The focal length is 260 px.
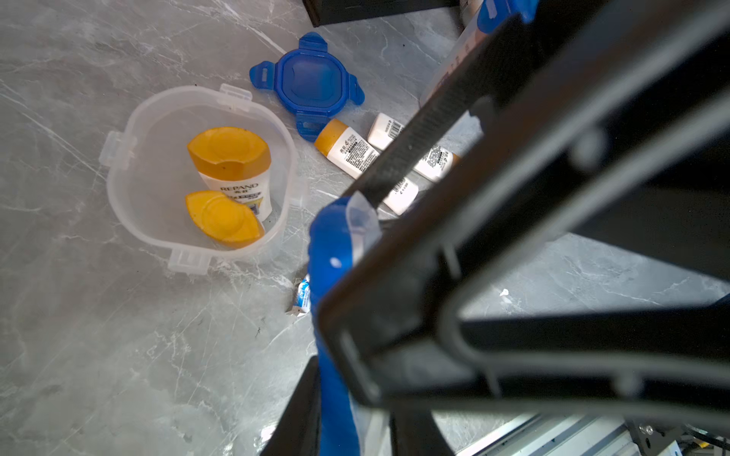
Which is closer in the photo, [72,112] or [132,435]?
[132,435]

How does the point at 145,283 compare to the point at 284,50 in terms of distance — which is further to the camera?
the point at 284,50

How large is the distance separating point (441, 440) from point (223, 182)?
0.147 m

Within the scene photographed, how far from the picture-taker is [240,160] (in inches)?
5.53

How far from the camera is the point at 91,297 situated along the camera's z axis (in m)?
0.207

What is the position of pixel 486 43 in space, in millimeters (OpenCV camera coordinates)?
(38, -50, 76)

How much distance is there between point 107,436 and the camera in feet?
0.634

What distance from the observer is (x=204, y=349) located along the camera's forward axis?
0.723 feet

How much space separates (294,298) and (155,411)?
0.429 feet

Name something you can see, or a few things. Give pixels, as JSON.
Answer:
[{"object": "open cup", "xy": [115, 151]}]

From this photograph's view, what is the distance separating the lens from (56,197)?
0.703 feet

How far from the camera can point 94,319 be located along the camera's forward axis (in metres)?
0.205

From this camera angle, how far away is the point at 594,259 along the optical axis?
36.2cm

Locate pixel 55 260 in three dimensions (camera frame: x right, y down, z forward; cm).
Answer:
(-24.3, 2.7, 20.6)

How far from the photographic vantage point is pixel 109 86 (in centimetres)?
24.2

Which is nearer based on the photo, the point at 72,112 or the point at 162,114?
the point at 162,114

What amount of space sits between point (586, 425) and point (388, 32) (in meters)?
0.526

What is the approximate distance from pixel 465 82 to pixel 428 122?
0.61 inches
